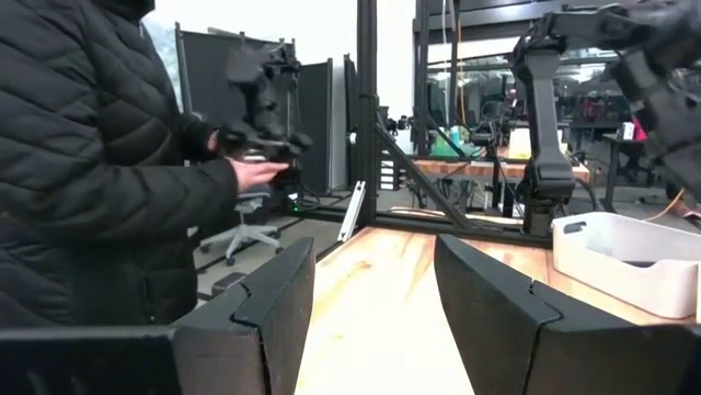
[request] Determine how far the end effector tips are from the dark padded jacket. (Unit: mm)
[reply] 443
